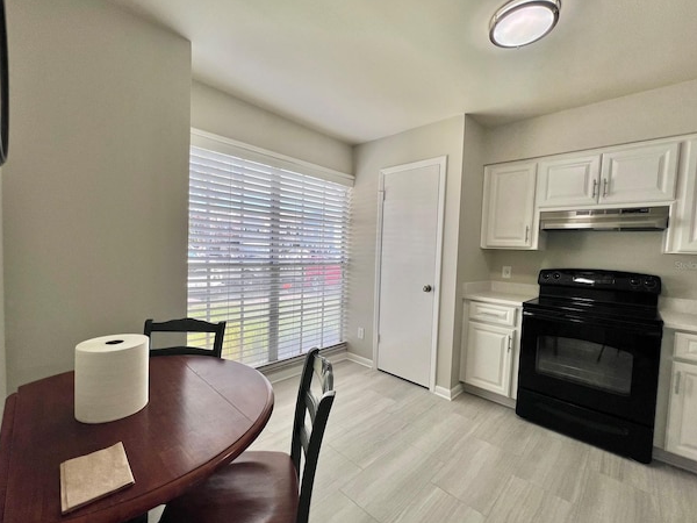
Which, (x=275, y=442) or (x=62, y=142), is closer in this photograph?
(x=62, y=142)

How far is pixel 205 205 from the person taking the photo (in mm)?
2283

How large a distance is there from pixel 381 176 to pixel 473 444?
2510mm

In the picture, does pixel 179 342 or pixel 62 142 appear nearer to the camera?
pixel 62 142

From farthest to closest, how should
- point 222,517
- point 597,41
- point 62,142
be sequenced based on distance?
point 597,41
point 62,142
point 222,517

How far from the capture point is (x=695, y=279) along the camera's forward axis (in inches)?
84.4

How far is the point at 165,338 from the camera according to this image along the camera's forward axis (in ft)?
5.76

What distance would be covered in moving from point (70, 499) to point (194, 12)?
2.03 metres

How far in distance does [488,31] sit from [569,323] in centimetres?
197

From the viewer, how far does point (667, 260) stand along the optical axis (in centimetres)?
224

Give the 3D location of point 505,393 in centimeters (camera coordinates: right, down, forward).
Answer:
(132, 111, 251)

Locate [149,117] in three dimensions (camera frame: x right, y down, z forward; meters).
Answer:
(-1.10, -0.79, 1.66)

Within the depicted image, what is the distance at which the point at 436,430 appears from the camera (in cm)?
221

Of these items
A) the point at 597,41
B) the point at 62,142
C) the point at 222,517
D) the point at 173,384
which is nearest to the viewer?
the point at 222,517

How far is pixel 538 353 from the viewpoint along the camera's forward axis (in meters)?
2.34

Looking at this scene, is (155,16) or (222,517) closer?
(222,517)

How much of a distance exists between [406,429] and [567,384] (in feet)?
4.00

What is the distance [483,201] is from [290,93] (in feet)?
6.50

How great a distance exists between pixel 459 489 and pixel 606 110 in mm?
2826

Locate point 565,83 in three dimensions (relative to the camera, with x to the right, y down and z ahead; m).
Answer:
(1.49, -1.22, 2.08)

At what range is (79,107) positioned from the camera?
1.44 metres

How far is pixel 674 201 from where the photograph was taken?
6.71 feet

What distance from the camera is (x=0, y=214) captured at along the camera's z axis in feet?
4.07
